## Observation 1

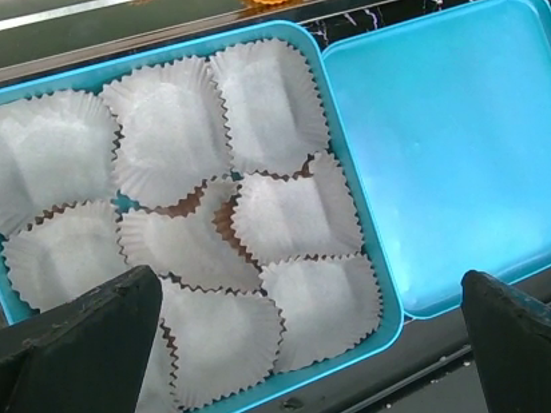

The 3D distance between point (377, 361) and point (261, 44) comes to 0.21 m.
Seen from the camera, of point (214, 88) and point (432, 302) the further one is point (432, 302).
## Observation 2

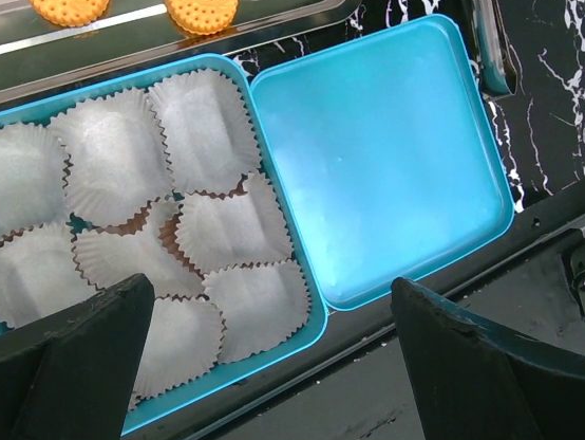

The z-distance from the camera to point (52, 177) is 0.25 m.
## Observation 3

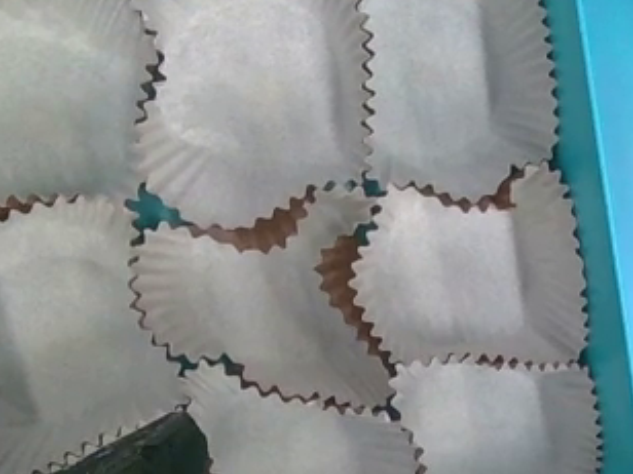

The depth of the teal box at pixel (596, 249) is 0.22 m.
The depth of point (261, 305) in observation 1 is 0.29 m.
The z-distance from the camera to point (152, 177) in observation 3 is 0.23 m.
